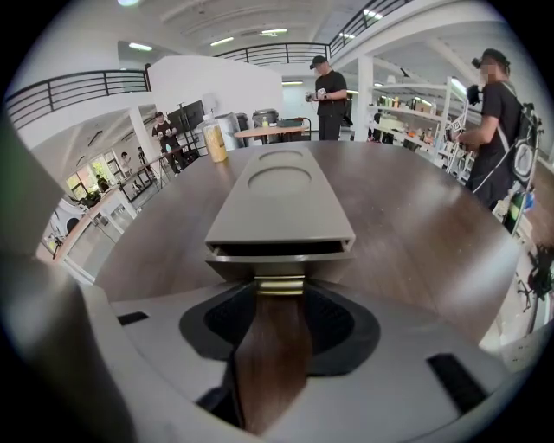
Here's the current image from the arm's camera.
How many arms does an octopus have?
An octopus has eight arms.
Estimate how far the grey drawer at (279, 266) lies from the spot at (214, 150) in the physical scene. A rough figure will do. Tell me briefly.
About 53cm apart.
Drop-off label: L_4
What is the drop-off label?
The drop-off label is L_4.
From the camera's point of view, is the spot at (265, 132) or the spot at (214, 150) farther away? Tell me briefly.
The spot at (265, 132), it's more distant.
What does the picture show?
A gripper's view of a small grey drawer box with a gold handle on a dark round table, with people standing in a bright workshop behind it.
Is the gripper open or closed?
Partly open, around a handle
What's the camera depth reading for the grey drawer at (279, 266)? A rough figure will do. Tell me briefly.
I'd say 10cm.
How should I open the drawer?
Grip the gold handle and pull it straight out gently, so the box doesn't slide or tip.
